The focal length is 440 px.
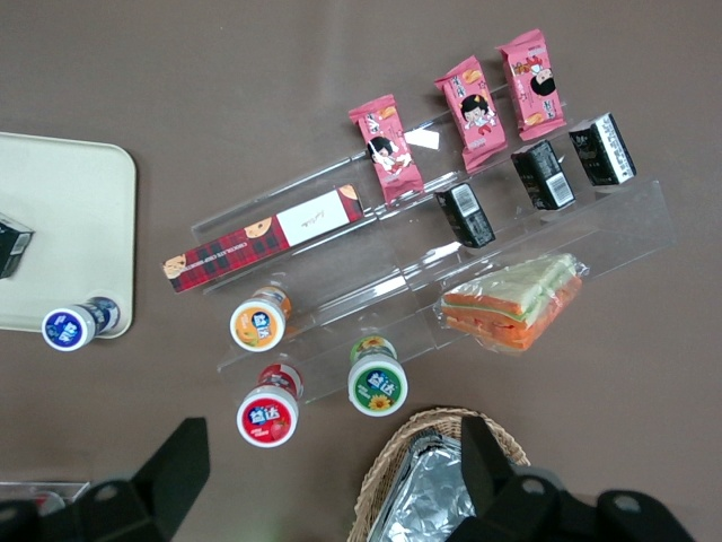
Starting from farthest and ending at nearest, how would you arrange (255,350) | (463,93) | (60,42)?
(60,42)
(463,93)
(255,350)

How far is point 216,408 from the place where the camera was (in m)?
0.64

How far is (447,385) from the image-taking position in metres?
0.65

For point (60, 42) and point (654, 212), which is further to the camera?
point (60, 42)

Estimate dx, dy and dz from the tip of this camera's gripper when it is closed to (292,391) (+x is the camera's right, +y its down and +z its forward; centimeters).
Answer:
(-6.3, 6.6, 27.8)

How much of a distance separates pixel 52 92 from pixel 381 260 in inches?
19.40

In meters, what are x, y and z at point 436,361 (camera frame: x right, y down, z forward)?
(0.103, 0.133, 0.641)

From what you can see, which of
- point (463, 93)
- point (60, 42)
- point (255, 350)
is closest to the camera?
point (255, 350)

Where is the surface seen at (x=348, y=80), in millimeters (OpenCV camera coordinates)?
(-24, -257, 582)

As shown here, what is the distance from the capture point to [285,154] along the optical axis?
1.944ft

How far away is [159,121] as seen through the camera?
0.58 metres

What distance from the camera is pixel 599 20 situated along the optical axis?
582 mm

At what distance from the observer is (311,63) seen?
22.75 inches

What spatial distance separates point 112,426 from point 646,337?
0.81m

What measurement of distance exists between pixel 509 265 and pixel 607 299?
0.26m

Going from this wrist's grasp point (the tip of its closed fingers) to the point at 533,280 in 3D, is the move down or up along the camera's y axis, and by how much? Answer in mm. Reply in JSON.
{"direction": "up", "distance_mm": 45}

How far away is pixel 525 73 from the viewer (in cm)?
52.1

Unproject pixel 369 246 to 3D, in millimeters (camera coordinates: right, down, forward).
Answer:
(5, -35, 607)

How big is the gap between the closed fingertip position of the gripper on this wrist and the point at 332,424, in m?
0.52

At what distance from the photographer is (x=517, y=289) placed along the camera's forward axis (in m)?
0.40

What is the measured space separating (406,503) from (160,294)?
1.488 ft

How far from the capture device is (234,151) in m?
0.59

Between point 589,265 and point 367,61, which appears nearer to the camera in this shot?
point 589,265

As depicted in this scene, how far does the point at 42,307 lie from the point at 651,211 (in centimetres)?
79.1

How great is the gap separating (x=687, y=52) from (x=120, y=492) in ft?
2.57

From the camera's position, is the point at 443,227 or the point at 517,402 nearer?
the point at 443,227

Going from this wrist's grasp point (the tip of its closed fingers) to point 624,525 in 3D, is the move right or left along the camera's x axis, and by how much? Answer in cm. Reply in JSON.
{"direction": "right", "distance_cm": 6.0}
